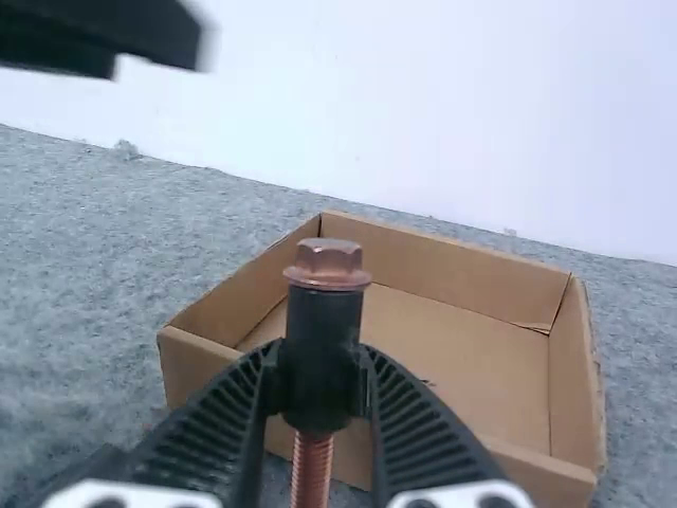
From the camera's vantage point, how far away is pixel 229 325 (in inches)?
10.32

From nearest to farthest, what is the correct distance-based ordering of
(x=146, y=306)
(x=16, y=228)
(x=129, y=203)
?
(x=146, y=306)
(x=16, y=228)
(x=129, y=203)

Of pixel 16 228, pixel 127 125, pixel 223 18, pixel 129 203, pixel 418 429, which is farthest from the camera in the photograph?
pixel 127 125

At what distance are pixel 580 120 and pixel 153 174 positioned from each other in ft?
1.396

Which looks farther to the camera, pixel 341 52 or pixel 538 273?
pixel 341 52

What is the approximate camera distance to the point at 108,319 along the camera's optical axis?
10.44 inches

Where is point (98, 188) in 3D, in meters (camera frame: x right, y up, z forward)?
(-0.234, 0.062, 0.450)

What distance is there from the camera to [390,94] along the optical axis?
0.475 meters

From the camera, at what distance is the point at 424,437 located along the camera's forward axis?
91 mm

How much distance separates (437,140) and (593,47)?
15.3 cm

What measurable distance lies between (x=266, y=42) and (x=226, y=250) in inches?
9.71

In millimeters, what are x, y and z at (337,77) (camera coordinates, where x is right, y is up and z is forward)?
(-10, 179, 483)

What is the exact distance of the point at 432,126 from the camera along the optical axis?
0.476 metres

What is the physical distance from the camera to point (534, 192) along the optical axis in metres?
0.470

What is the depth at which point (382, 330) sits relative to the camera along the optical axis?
0.300 metres

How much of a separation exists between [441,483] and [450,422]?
0.015 meters

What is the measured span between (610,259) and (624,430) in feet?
0.783

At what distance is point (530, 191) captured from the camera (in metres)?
0.471

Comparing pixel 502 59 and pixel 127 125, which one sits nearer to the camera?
pixel 502 59

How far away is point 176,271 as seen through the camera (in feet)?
1.055

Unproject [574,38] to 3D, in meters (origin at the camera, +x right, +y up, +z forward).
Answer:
(0.195, 0.186, 0.411)

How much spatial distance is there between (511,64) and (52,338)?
1.358 feet

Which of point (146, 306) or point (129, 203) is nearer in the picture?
point (146, 306)
